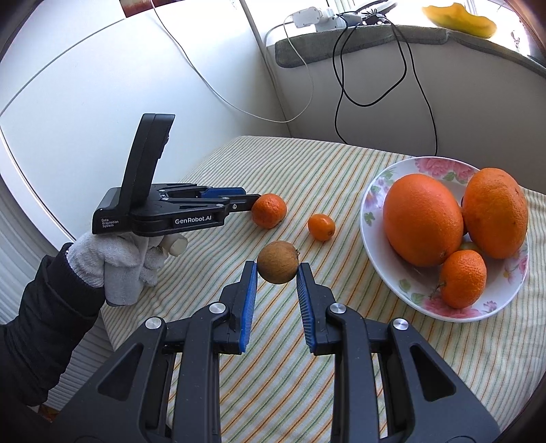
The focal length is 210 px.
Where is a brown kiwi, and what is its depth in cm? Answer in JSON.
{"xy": [277, 262], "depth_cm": 11.4}
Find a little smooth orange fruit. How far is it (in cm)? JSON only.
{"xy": [321, 226], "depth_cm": 19.1}
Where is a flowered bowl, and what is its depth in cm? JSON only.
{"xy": [412, 283], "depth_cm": 11.9}
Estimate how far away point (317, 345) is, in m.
0.063
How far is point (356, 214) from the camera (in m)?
0.207
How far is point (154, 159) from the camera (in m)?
0.146
